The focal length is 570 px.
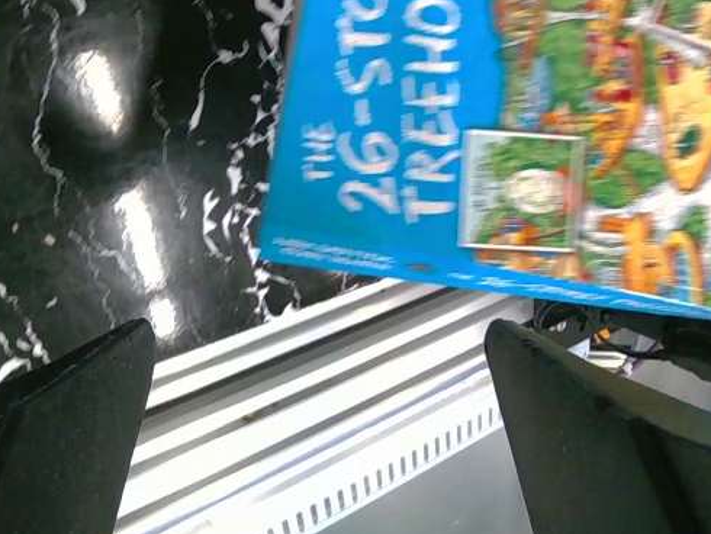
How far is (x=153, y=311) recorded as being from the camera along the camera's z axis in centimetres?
28.9

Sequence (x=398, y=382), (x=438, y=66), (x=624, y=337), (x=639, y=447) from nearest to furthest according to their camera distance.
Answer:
(x=639, y=447) → (x=438, y=66) → (x=398, y=382) → (x=624, y=337)

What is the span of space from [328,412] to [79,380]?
28.8 cm

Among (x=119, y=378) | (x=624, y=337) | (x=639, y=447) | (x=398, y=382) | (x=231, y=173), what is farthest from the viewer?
(x=624, y=337)

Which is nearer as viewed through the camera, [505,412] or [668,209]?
[505,412]

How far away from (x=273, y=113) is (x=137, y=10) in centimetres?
8.1

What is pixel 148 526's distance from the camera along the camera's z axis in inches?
12.76

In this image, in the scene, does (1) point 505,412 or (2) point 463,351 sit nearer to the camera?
(1) point 505,412

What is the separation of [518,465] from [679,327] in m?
0.366

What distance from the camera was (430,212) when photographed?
0.179 metres

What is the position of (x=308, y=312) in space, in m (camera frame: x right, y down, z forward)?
(-0.029, 0.028, 0.344)

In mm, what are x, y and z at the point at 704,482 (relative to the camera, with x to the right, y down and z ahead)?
(40, 25, 67)

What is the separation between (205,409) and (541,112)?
0.797ft

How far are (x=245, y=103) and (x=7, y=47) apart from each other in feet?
0.350

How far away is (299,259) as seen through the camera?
178 mm

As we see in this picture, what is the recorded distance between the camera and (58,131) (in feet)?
0.793

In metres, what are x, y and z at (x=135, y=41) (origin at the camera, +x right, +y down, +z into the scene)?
(-0.099, -0.102, 0.248)

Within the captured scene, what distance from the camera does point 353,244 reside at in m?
0.177

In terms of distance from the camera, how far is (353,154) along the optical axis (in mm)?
174

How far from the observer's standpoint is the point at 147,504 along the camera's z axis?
0.320 meters

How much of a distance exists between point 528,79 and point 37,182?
0.207 metres

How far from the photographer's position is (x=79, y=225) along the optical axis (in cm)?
25.8

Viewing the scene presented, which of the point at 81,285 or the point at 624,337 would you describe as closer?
the point at 81,285
